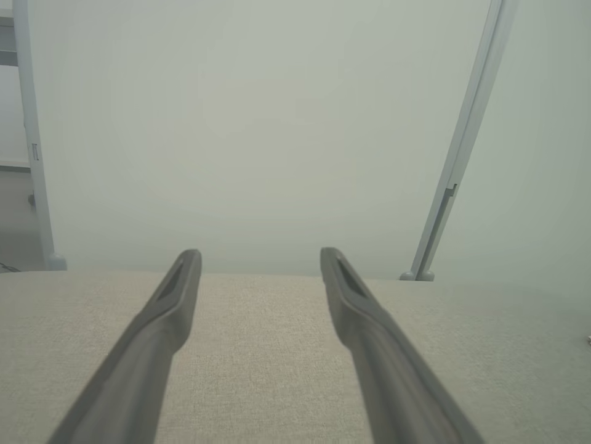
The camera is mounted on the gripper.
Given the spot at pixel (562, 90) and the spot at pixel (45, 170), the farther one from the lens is the spot at pixel (562, 90).
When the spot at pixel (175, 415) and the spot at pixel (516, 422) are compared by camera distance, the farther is the spot at pixel (516, 422).
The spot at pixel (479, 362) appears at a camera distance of 0.346 m.
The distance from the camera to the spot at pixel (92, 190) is 0.623 m.
